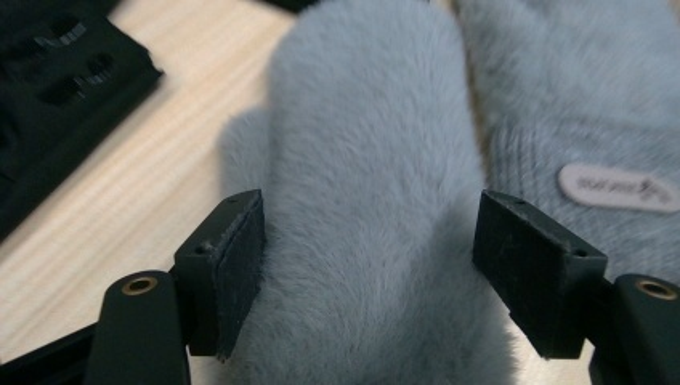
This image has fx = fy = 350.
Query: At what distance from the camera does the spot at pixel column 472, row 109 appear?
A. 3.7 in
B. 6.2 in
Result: B
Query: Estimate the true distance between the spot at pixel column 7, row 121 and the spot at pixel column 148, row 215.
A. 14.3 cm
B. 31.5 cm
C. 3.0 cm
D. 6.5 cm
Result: D
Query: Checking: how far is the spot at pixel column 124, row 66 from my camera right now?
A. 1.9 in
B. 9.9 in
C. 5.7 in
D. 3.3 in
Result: C
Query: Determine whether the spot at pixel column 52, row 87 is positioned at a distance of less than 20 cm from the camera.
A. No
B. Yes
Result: B
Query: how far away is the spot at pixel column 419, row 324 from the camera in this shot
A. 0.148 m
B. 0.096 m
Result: B
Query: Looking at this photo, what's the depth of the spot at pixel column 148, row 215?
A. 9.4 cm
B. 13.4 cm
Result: B
